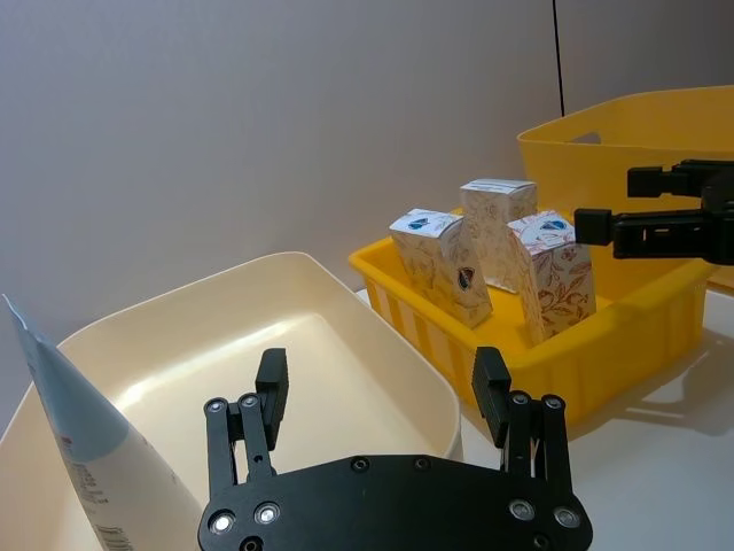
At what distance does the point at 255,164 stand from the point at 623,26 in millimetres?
501

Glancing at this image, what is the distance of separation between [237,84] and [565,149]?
318mm

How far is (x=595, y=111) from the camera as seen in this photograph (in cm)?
54.9

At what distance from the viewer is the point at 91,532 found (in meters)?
0.297

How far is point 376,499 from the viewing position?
11.5 centimetres

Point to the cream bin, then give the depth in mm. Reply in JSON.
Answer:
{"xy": [207, 343], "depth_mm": 466}

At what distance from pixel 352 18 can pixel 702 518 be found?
1.533 feet

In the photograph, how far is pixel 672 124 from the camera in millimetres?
529

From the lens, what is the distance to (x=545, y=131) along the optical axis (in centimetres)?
52.7

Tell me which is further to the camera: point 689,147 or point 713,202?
point 689,147

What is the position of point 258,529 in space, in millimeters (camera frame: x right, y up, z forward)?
(-26, -61, 109)

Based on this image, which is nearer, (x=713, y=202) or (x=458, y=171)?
(x=713, y=202)

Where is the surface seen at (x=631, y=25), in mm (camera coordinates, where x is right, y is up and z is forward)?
(342, 324, 575)

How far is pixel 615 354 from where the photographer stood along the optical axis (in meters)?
0.269

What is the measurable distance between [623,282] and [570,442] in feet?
0.508

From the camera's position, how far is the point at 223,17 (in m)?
0.398

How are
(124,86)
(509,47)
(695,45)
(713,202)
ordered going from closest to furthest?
(713,202) → (124,86) → (509,47) → (695,45)

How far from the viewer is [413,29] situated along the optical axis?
46.8 centimetres
